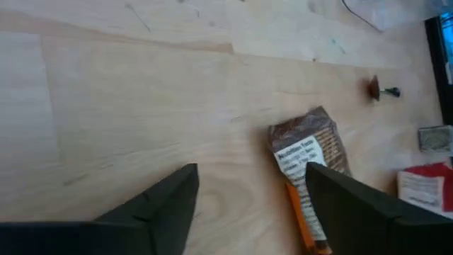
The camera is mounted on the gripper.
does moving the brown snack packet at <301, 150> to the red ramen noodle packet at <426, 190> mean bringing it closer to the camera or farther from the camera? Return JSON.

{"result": "farther"}

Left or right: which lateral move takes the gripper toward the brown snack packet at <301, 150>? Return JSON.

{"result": "right"}

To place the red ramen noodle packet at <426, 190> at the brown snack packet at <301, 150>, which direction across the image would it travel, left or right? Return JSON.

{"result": "left"}

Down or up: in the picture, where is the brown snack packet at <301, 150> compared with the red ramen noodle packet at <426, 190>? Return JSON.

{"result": "up"}

